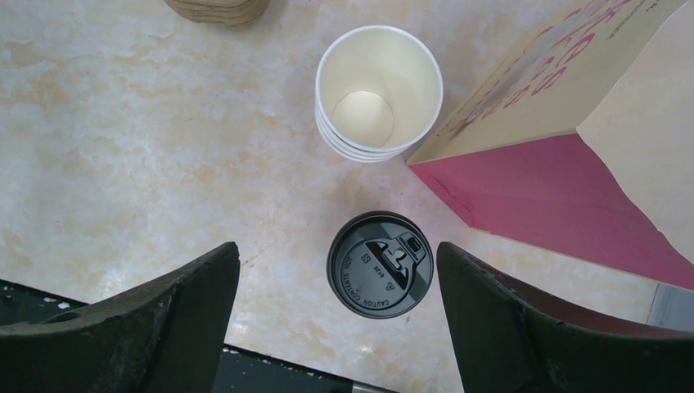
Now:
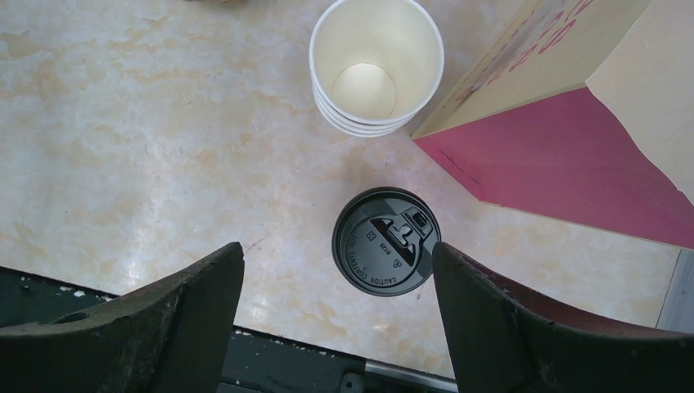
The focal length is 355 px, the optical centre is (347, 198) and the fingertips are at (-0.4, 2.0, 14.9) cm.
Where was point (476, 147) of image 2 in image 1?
[470, 177]
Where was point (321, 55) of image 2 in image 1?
[326, 82]
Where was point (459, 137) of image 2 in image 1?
[454, 166]
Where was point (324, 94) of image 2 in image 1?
[326, 119]
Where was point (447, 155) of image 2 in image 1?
[440, 182]
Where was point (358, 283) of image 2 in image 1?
[351, 304]
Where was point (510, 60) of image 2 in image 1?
[504, 98]
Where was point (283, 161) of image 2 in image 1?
[280, 180]
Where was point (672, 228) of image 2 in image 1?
[652, 264]
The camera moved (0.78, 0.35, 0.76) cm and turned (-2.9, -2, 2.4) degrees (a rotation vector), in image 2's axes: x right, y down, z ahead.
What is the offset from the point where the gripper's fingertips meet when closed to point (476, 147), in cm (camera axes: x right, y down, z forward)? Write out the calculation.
In image 1: (470, 177)
Lens distortion: small
Without the rotation = (470, 177) rotated by (2.9, 2, -2.4) degrees = (483, 153)
Shift in x = 483 - 476 = 7 px, too small to triangulate
Depth by eye ≈ 26.7 cm
Right of the camera = (x - centre x) × depth / focal length = (476 - 347) × 26.7 / 355 = 9.7 cm
Down from the camera = (y - centre y) × depth / focal length = (147 - 198) × 26.7 / 355 = -3.8 cm
From the fingertips = (right, down, depth) - fingertips = (9.7, -3.8, 26.7) - (-0.4, 2.0, 14.9) = (10.1, -5.8, 11.8) cm
Between the fingers? no
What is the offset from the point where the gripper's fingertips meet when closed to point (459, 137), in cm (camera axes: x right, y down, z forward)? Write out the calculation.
In image 1: (454, 166)
Lens distortion: small
Without the rotation = (454, 166) rotated by (2.9, 2, -2.4) degrees = (467, 143)
Shift in x = 467 - 459 = 8 px, too small to triangulate
Depth by eye ≈ 27.1 cm
Right of the camera = (x - centre x) × depth / focal length = (459 - 347) × 27.1 / 355 = 8.5 cm
Down from the camera = (y - centre y) × depth / focal length = (137 - 198) × 27.1 / 355 = -4.7 cm
From the fingertips = (right, down, depth) - fingertips = (8.5, -4.7, 27.1) - (-0.4, 2.0, 14.9) = (8.9, -6.7, 12.2) cm
Between the fingers? no
